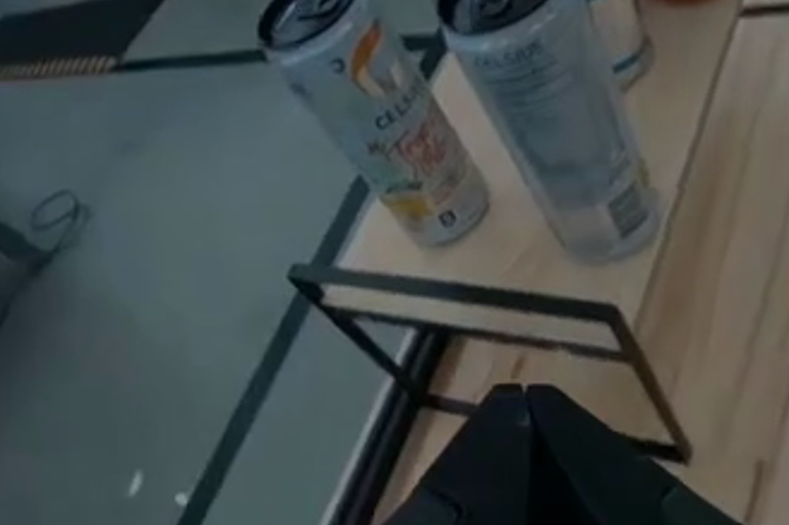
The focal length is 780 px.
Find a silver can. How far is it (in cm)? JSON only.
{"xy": [334, 46], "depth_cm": 34.3}
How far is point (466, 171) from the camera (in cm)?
42.9
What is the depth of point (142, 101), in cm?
287.1
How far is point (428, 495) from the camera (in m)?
0.072
